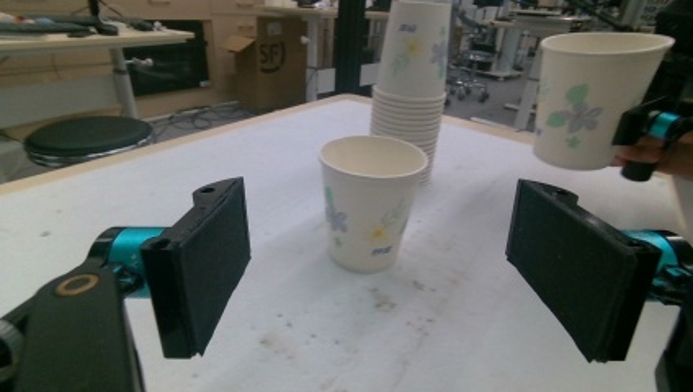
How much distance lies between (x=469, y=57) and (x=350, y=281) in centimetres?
415.2

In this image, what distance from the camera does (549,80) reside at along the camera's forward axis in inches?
9.33

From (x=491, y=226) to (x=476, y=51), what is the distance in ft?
14.159

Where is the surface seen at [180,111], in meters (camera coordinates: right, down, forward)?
(-1.233, -0.623, 2.621)

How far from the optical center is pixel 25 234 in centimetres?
27.0

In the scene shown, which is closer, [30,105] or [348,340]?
[348,340]

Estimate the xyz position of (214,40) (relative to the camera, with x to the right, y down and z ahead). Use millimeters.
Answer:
(-1000, -1182, 2676)

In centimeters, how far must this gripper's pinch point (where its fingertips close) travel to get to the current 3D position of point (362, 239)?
12.3

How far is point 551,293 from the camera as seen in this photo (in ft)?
0.283

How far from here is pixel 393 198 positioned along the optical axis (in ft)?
0.718

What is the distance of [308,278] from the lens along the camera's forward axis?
9.69 inches

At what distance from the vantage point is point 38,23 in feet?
4.095

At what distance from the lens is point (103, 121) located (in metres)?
1.111

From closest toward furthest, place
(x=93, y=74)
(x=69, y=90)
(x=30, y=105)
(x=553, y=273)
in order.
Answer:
(x=553, y=273) < (x=30, y=105) < (x=69, y=90) < (x=93, y=74)

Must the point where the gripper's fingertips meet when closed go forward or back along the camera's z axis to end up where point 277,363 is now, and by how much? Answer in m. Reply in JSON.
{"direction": "forward", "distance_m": 0.074}

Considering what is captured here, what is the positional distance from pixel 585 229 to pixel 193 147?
1.427ft

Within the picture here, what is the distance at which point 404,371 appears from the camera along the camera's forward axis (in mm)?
188

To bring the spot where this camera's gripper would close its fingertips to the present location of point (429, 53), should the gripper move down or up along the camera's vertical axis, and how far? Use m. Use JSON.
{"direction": "up", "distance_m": 0.134}

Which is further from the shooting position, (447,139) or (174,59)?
(174,59)

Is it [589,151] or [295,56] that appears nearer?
[589,151]

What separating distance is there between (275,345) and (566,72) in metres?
0.244

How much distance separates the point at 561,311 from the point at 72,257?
11.76 inches

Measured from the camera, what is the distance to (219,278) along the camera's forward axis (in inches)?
3.34

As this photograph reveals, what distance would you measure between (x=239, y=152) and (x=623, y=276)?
1.350ft

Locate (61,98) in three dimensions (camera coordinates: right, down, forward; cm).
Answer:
(-126.8, -43.1, 156.2)

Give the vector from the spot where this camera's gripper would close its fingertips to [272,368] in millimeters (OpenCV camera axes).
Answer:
(-49, 83, 72)

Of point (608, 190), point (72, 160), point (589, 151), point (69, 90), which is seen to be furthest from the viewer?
point (69, 90)
